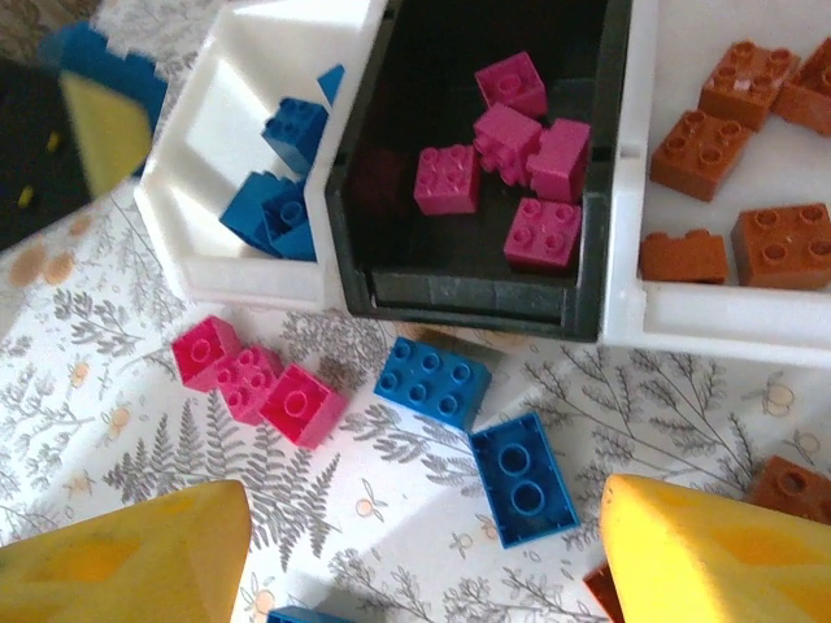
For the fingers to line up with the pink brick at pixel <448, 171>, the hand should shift 16mm right.
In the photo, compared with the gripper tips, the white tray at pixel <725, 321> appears higher.
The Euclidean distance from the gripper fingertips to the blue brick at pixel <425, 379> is 148mm.
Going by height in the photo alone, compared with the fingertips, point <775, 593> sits lower.
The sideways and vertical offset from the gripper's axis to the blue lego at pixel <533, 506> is 46mm right and 87mm down.
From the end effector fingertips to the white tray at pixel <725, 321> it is 152mm.
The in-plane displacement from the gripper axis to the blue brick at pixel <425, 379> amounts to 3mm right and 60mm down.
